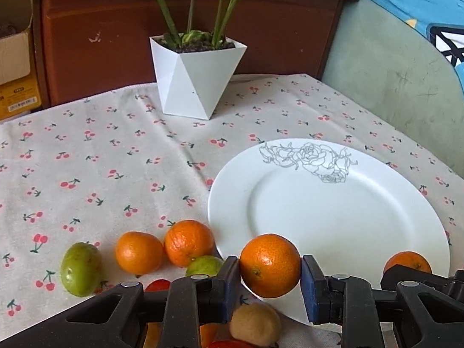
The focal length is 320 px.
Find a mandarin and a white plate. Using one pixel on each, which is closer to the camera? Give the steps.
Mandarin: at (270, 265), depth: about 13.8 cm
White plate: at (357, 166), depth: about 30.8 cm
Compare the depths: 13.8 < 30.8
Closer to the camera: mandarin
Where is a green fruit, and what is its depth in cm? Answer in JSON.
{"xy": [81, 268], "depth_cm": 15.4}
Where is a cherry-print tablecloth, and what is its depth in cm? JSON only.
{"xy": [60, 166], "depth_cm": 24.1}
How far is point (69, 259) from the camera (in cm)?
15.5
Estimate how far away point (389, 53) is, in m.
0.431
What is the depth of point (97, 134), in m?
0.288
